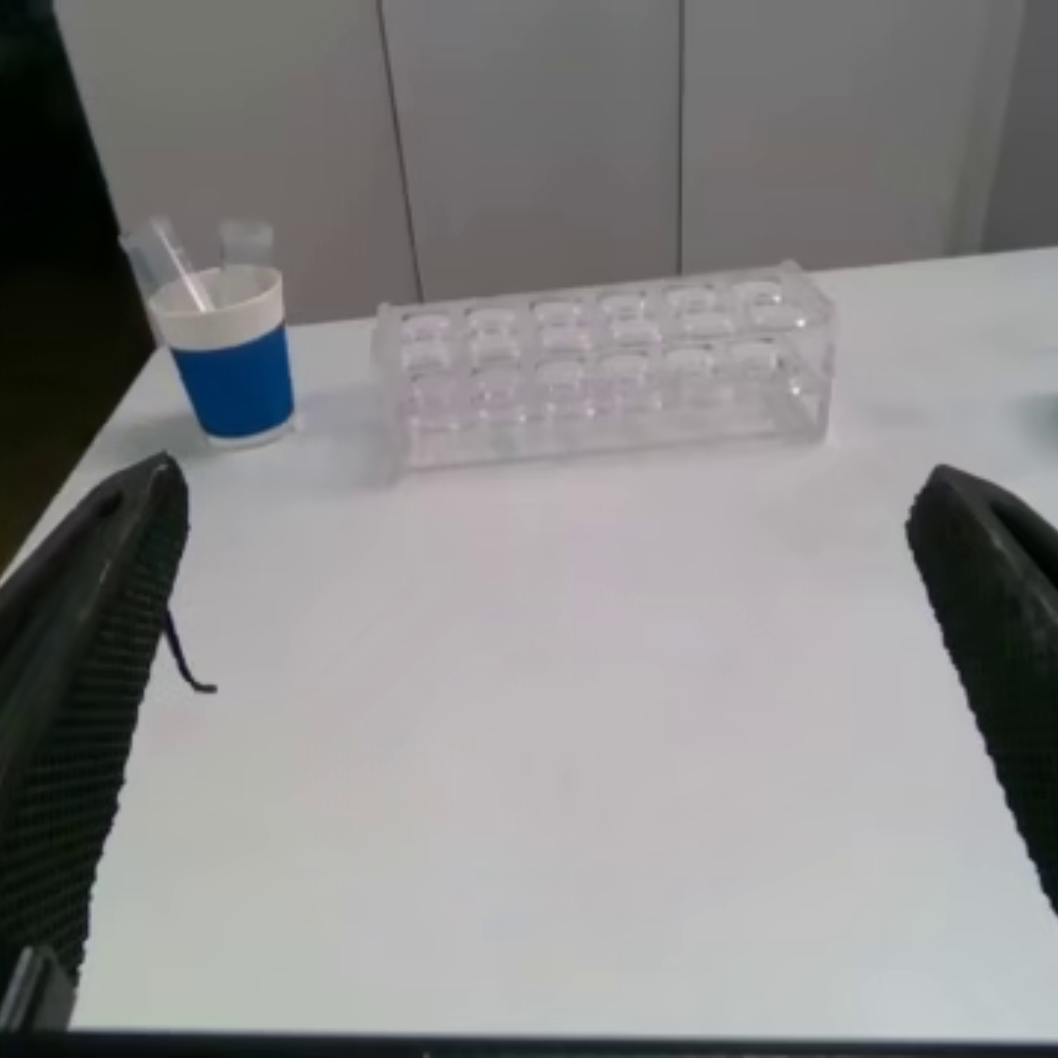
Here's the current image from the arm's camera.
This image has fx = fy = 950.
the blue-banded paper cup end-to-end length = 108 mm.
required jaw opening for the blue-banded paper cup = 64 mm.
